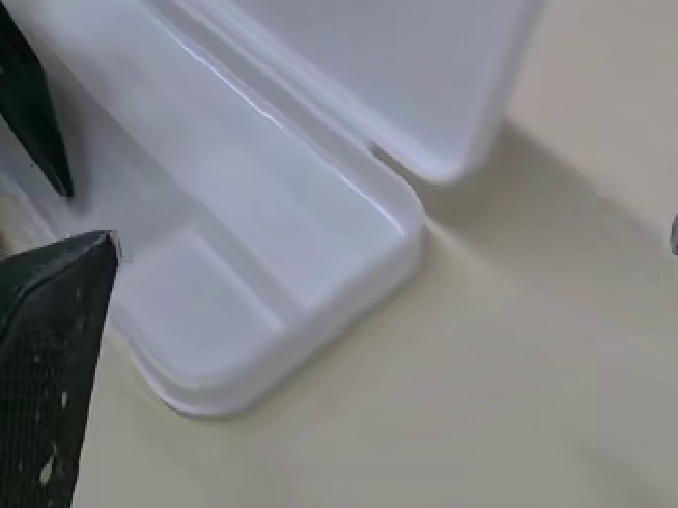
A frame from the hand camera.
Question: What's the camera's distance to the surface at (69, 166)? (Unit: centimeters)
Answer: roughly 26.2 centimeters

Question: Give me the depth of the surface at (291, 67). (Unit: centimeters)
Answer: roughly 26.0 centimeters

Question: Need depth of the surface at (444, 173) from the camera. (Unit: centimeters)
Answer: roughly 22.6 centimeters

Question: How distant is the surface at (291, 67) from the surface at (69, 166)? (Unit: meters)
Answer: roughly 0.079 meters

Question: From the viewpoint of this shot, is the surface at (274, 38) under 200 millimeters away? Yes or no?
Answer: no

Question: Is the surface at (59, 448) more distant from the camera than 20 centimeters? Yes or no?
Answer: no

